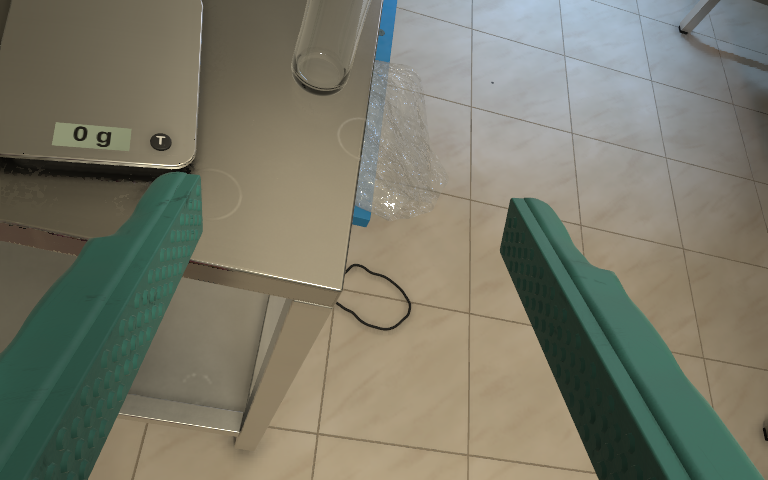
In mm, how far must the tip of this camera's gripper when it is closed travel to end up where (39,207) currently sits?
439

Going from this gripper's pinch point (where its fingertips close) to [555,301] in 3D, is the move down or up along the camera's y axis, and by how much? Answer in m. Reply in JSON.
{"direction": "down", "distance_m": 0.020}

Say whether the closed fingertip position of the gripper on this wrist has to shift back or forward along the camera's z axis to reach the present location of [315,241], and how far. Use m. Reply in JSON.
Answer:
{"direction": "forward", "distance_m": 0.398}

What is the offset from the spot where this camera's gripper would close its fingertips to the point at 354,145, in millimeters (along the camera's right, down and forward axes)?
(-22, -88, 462)

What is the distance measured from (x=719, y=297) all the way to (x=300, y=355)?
58.04 inches

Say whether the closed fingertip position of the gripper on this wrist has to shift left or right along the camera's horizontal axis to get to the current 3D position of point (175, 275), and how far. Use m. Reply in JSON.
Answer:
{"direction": "left", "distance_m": 0.039}

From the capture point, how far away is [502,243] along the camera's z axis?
0.564 ft

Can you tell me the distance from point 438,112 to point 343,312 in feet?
2.275

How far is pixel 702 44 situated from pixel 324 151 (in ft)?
7.235

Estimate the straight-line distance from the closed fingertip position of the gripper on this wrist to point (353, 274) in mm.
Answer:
1305

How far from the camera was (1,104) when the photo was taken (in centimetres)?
52.4

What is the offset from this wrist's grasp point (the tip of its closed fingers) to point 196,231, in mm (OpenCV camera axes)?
(-40, 5, -10)

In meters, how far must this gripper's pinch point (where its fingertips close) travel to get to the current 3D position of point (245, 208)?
0.412

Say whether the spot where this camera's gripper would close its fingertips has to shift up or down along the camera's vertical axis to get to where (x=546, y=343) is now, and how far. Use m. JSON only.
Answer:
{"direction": "down", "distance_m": 0.029}

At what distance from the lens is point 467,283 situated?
1.545 meters

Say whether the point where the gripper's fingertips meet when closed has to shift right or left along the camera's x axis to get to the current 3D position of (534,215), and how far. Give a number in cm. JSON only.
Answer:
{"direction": "right", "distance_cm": 4.5}

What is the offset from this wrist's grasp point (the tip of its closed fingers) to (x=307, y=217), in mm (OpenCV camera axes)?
(-63, -14, 408)

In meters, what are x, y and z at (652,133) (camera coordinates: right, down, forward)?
(0.862, -0.342, 2.005)

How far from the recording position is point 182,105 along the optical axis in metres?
0.574

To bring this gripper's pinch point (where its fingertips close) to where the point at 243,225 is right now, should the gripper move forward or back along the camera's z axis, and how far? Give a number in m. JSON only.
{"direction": "forward", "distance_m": 0.386}
